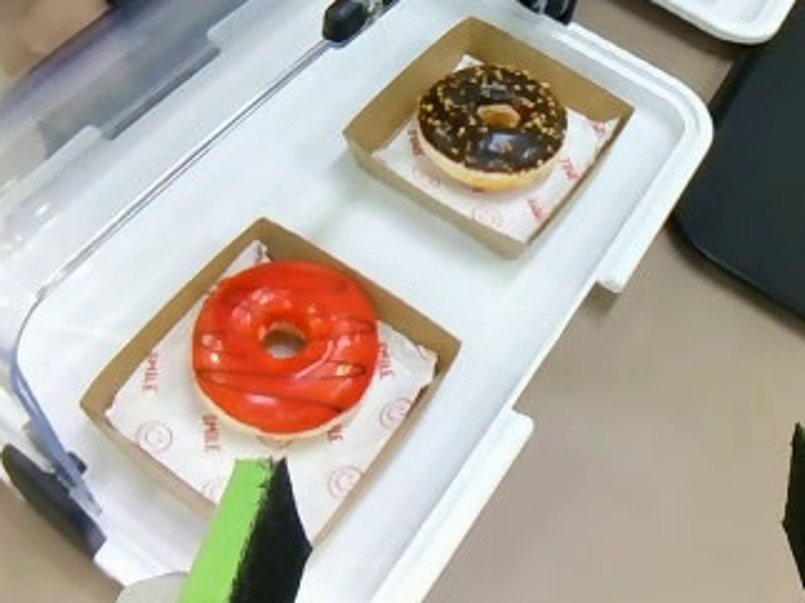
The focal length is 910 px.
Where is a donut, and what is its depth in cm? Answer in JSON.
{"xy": [301, 391], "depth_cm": 41.8}
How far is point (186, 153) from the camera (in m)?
0.521
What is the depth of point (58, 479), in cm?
34.8
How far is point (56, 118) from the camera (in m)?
0.343
